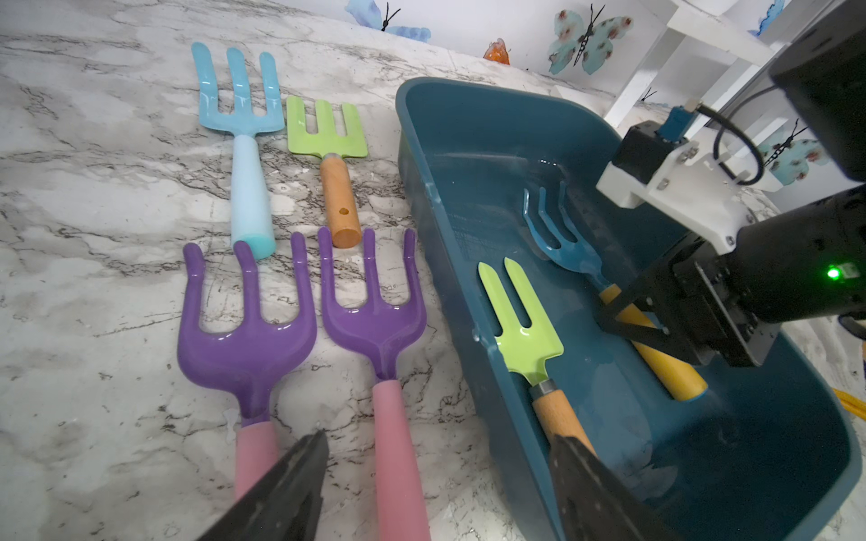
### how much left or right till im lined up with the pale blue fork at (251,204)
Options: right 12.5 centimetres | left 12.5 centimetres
left 12.5 centimetres

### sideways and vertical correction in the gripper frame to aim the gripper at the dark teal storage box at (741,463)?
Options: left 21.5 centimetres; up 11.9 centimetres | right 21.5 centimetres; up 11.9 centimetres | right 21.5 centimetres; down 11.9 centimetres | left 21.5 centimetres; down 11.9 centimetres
right 21.5 centimetres; down 11.9 centimetres

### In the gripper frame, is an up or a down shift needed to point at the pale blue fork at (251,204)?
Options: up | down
up

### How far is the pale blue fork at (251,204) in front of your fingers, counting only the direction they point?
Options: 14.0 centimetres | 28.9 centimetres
14.0 centimetres

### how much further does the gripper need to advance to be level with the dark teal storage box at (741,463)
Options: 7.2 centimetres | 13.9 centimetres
7.2 centimetres

